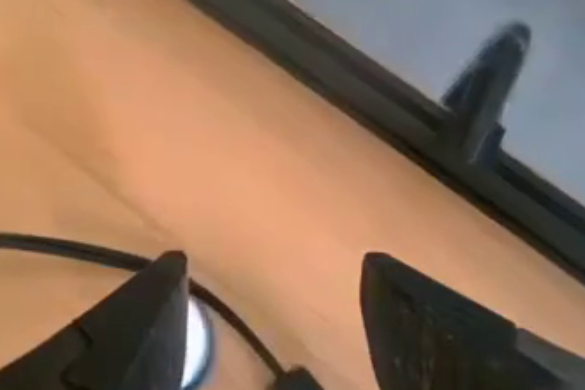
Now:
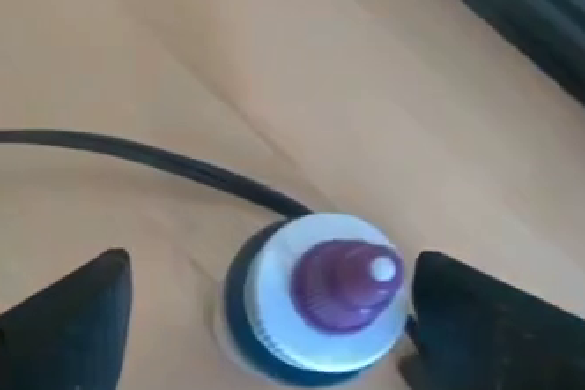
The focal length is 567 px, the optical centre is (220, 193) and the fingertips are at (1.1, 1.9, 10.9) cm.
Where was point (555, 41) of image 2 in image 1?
[374, 110]
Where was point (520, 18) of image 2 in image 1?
[350, 96]
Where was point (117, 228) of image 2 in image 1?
[31, 311]
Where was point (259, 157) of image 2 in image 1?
[146, 236]
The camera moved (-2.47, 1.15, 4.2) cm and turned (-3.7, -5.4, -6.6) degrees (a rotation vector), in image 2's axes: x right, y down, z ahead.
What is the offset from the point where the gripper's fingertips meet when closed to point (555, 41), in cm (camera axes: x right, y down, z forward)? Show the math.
Same point in image 1: (374, 110)
Lens distortion: small
Corrected for the turn = (374, 110) rotated by (3.7, 5.4, 6.6) degrees = (446, 91)
Shift in x = 446 − 555 = -109 px
Pixels from centre = 446 − 220 = 226 px
Depth = (focal length × move right − pixels from centre × move ahead) / shift = (567 × (-2.47) − 226 × 4.2) / (-109) = (-1400.49 − 949.2) / (-109) = -2349.69 / (-109) = 21.6 cm
Right of the camera ≈ 13.0 cm
Down from the camera ≈ -5.8 cm
From the fingertips = (right, down, depth) − fingertips = (13.0, -5.8, 21.6) − (1.1, 1.9, 10.9) = (11.9, -7.7, 10.7) cm
Between the fingers? no
